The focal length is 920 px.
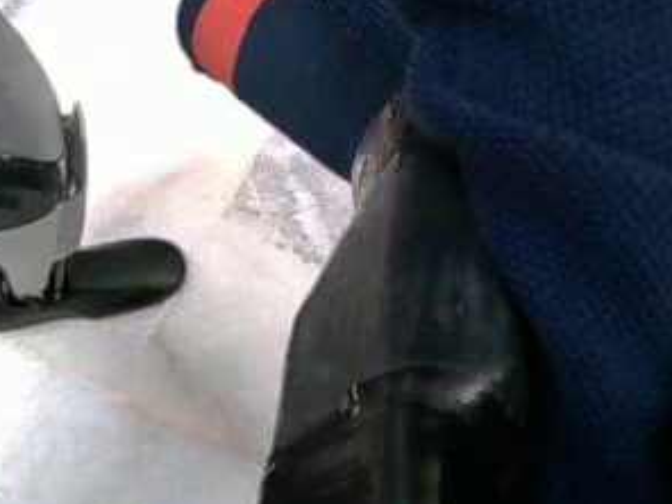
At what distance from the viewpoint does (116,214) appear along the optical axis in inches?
35.08

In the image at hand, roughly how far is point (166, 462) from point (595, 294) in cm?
80.5

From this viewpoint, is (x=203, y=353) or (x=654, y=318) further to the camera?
(x=203, y=353)

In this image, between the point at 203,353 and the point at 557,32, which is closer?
the point at 557,32

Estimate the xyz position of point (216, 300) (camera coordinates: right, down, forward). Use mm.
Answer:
(-108, 44, 872)

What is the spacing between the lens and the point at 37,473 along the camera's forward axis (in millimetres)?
817

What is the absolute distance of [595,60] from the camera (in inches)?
2.20

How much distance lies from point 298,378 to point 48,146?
1.622 feet

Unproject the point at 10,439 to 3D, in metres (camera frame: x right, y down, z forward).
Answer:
(-0.272, 0.157, 0.825)

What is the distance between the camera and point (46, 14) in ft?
3.115

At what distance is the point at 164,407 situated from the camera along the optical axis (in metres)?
0.840

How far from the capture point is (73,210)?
0.603m

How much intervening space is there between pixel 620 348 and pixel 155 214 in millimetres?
859

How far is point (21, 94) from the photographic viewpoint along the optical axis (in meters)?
0.483

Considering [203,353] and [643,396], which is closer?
[643,396]

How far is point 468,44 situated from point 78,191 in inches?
21.60

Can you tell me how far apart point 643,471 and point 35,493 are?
82.0cm

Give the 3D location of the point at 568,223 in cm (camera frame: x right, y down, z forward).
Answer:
(1.5, -0.2, 5.6)

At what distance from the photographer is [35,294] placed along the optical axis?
80.0 cm

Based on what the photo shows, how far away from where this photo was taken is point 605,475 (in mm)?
60

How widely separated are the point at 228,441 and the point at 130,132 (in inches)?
12.32
